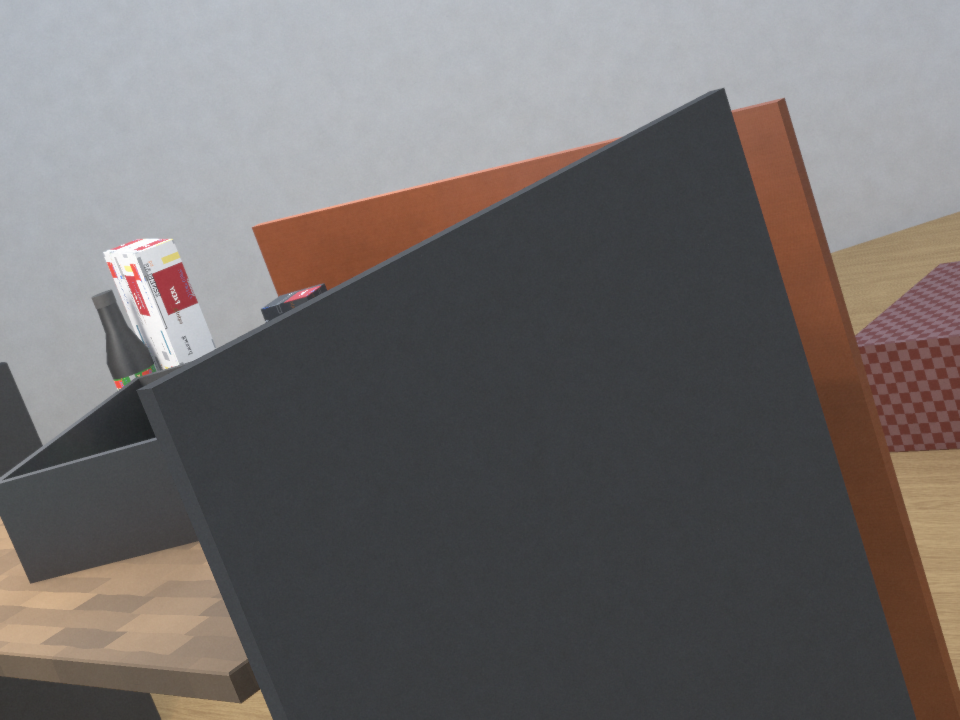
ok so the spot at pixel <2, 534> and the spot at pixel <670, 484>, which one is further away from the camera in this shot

The spot at pixel <2, 534>.

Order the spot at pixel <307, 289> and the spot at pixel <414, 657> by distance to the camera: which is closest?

The spot at pixel <414, 657>.

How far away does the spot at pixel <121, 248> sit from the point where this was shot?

2.13 m.

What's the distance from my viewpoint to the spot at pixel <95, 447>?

1.88 m.

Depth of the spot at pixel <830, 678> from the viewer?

1.76 m.

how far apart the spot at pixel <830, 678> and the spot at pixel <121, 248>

1.11 m.

